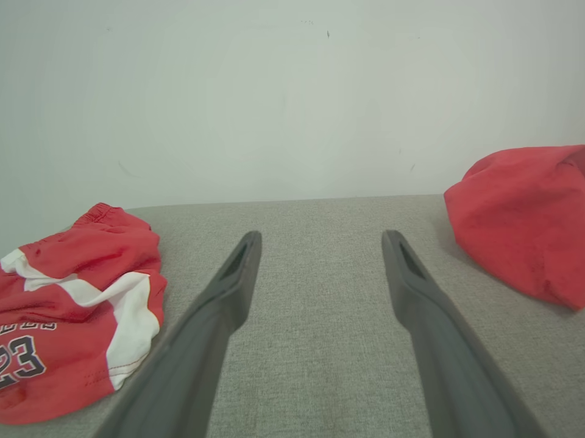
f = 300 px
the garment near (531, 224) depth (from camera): 9.8 in
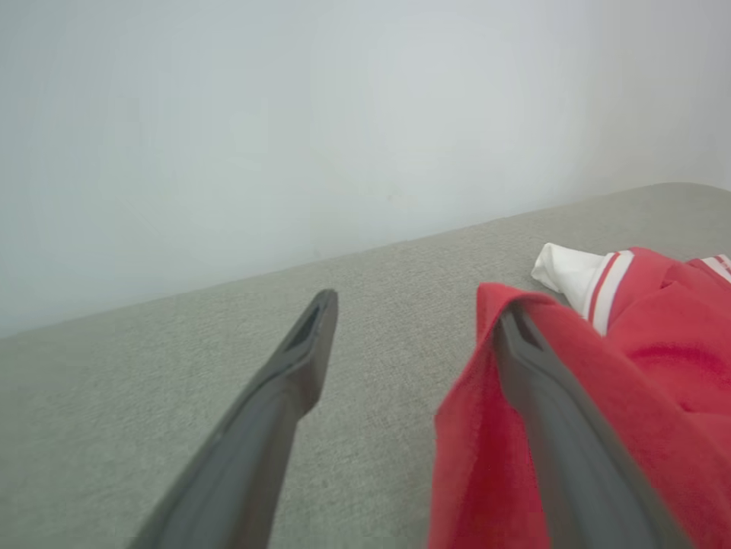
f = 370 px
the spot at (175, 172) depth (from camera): 17.1 in
